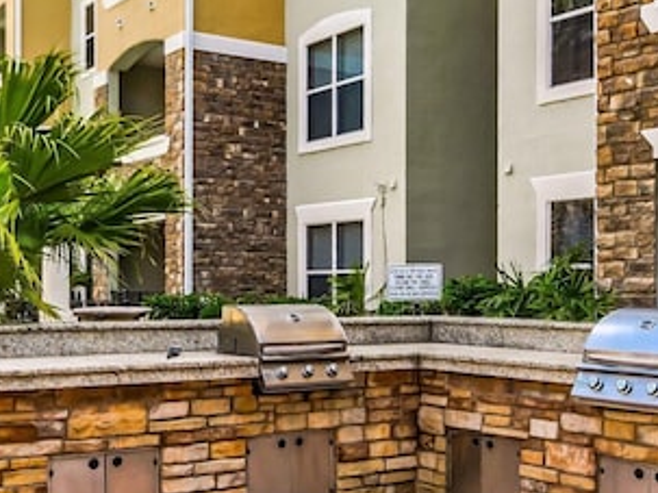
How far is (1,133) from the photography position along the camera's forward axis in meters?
6.28

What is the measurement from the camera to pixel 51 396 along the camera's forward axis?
541cm

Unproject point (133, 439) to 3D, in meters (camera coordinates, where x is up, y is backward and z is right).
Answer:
(-1.13, -5.68, -1.15)

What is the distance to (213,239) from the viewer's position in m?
14.8

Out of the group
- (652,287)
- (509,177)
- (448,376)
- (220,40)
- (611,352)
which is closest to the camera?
(611,352)

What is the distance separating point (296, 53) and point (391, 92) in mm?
2638

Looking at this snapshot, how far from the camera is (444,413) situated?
6.70 meters

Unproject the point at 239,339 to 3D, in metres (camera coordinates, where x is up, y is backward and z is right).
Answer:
(-0.59, -6.19, -0.57)

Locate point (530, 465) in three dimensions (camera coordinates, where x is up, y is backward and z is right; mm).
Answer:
(-1369, -6090, 1257)

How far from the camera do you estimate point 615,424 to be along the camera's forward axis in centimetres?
558

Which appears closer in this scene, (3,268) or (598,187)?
(3,268)

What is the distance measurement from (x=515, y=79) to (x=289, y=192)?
443cm

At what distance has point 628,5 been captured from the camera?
9.80 m

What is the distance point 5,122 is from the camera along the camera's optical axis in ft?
20.9

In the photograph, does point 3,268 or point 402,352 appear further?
point 402,352

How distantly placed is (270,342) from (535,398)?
65.9 inches

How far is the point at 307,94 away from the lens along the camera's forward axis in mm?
15078

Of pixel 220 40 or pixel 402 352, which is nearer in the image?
pixel 402 352

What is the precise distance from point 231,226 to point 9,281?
29.8ft

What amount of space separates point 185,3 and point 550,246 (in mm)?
6820

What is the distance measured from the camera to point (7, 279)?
582 centimetres

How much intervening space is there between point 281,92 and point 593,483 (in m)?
10.6

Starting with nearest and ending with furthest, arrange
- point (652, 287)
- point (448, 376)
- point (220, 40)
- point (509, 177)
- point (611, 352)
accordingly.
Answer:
point (611, 352) → point (448, 376) → point (652, 287) → point (509, 177) → point (220, 40)
